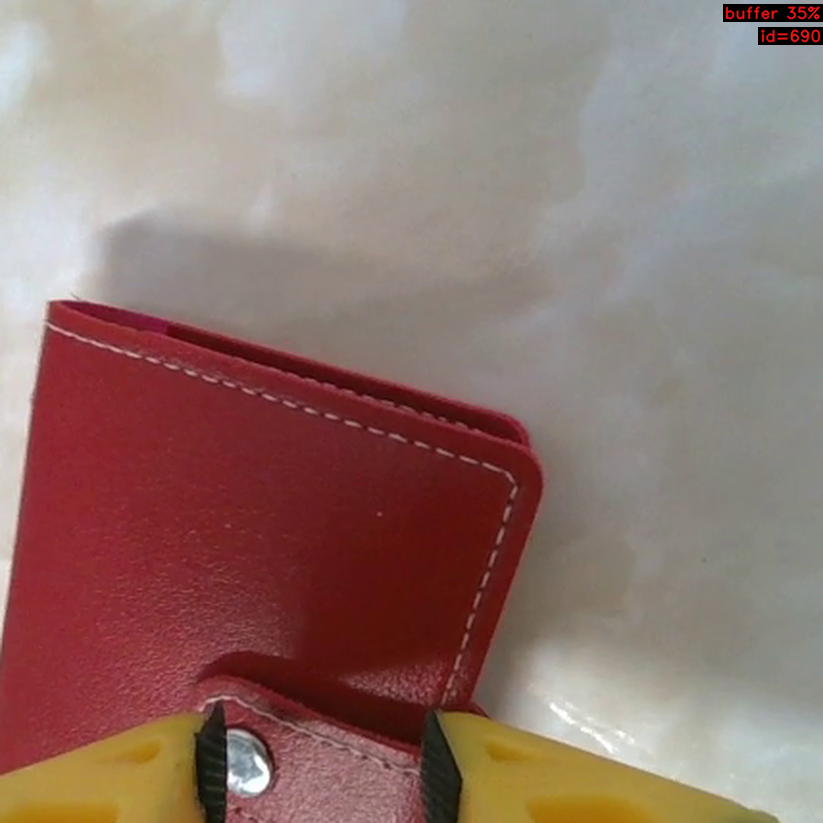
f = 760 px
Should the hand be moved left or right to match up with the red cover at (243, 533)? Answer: Left
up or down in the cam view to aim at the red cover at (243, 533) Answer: Up
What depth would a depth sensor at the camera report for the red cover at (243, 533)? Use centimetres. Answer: 10.0 cm
